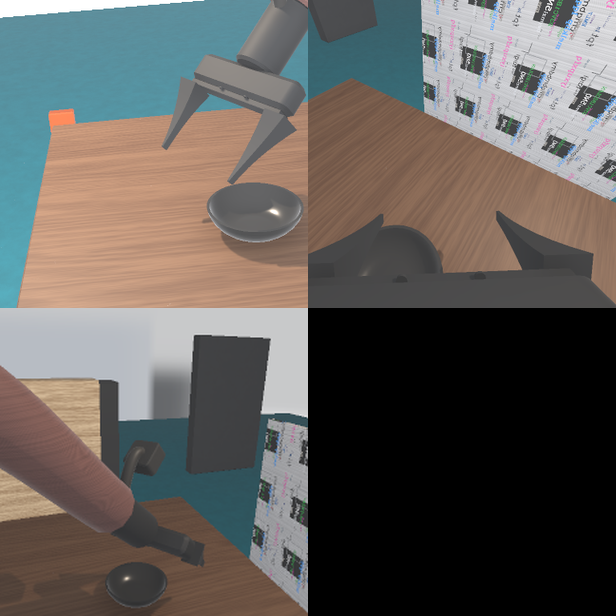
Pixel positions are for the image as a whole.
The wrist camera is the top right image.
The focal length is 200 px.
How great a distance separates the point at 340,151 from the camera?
0.286 m

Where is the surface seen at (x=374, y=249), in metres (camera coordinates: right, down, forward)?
(-0.092, 0.100, 0.199)

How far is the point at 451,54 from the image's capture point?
568mm

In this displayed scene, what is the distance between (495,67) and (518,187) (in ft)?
1.216

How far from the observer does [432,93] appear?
0.702m

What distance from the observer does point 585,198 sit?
0.951ft

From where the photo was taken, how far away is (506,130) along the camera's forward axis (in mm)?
649

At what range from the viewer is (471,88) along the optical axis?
610 millimetres

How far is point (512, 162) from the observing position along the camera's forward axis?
0.315 meters

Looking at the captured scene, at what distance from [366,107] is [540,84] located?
41.4 centimetres

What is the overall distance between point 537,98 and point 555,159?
0.210m

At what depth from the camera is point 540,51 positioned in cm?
45.9

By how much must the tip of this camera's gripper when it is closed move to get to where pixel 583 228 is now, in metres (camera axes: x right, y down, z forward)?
(0.171, 0.041, 0.092)

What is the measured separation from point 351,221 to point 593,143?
57.9 centimetres

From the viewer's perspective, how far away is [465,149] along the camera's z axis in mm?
320

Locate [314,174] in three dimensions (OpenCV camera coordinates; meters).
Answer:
(-0.204, 0.028, 0.256)

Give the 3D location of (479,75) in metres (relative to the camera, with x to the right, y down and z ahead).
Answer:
(0.050, -0.226, 0.566)

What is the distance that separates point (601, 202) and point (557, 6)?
1.216ft

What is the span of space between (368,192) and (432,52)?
49.8 cm
